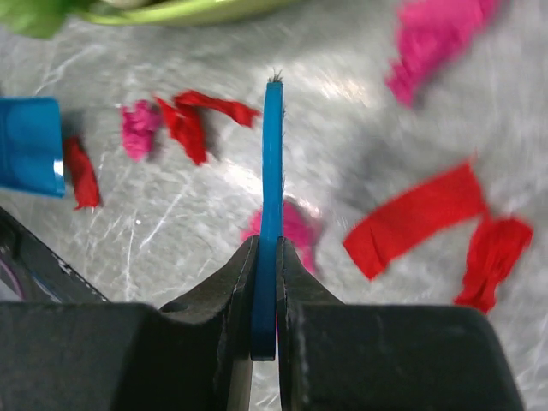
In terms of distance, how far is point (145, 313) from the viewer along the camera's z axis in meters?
0.032

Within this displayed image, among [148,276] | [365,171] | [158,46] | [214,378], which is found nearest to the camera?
[214,378]

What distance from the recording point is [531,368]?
0.242m

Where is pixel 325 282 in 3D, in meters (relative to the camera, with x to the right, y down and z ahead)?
(0.042, 0.072, 0.308)

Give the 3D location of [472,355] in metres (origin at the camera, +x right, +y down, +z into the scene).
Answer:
(0.017, 0.014, 0.030)

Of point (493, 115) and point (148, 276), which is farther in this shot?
point (148, 276)

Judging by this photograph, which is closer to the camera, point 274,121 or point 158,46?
point 274,121

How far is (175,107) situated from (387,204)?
0.733 feet

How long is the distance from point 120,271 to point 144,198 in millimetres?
114

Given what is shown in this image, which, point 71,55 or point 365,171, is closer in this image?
point 365,171

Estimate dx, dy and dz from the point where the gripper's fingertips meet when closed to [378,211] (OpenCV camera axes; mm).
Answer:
(86, -12, 127)

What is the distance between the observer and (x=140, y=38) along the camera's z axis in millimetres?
371

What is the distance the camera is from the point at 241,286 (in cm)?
8.8

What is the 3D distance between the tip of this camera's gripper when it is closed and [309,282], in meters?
0.061

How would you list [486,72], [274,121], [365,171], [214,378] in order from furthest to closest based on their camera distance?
[365,171] > [486,72] > [274,121] > [214,378]

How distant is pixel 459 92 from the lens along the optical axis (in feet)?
0.787

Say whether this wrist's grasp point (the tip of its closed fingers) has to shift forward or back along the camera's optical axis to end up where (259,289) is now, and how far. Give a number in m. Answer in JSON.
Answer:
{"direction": "back", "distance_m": 0.041}

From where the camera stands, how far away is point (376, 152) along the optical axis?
272mm

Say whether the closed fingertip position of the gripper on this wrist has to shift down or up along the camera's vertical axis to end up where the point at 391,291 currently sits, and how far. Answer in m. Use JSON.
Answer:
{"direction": "down", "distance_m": 0.055}

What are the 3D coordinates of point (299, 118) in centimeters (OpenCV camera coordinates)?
(1.7, -7.5, 29.9)

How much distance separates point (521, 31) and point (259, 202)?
23.8 centimetres

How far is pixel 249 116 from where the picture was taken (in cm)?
31.7

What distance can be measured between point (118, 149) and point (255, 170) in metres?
0.198

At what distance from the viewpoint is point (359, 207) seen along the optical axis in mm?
285

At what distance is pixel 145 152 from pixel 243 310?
1.121 feet

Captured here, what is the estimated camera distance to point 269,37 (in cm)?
30.1

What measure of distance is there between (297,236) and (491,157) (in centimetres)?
16.3
